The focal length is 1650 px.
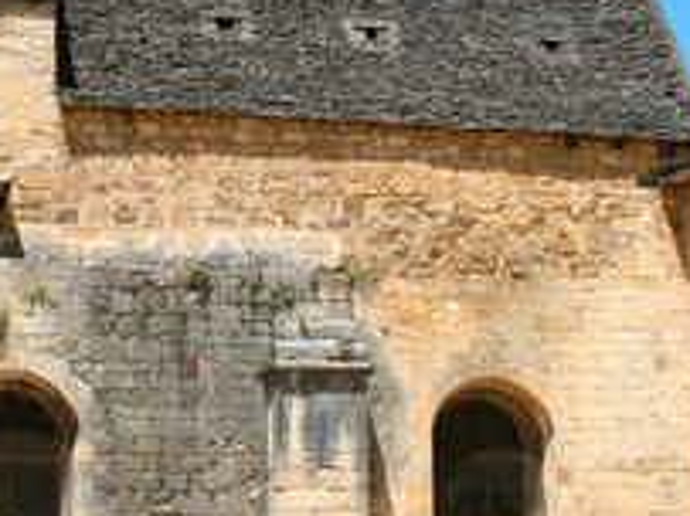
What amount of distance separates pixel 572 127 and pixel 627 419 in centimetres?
318

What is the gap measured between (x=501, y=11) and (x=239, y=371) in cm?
598

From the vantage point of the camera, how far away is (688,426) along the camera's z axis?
705 inches

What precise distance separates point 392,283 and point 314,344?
148 centimetres

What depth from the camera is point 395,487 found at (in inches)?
658

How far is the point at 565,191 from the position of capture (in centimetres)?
1809

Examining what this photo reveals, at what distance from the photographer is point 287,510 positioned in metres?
15.8

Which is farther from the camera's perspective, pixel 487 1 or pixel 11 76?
pixel 487 1

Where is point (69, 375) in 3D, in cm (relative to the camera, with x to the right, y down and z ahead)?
(-267, 114, 1582)

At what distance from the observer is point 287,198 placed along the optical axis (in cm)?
1706

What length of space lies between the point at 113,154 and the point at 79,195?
564 millimetres

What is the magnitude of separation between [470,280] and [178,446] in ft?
12.0

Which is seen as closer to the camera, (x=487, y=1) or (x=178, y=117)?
(x=178, y=117)

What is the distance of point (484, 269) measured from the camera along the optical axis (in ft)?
57.6

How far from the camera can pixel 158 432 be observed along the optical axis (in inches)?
629

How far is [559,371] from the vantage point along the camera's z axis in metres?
17.6

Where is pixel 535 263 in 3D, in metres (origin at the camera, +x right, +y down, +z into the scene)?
(2.02, 0.05, 17.78)

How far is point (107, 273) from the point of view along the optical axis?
16.2 metres

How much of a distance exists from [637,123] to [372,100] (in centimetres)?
302

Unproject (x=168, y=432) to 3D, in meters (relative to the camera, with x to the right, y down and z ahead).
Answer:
(-1.73, 1.71, 15.99)
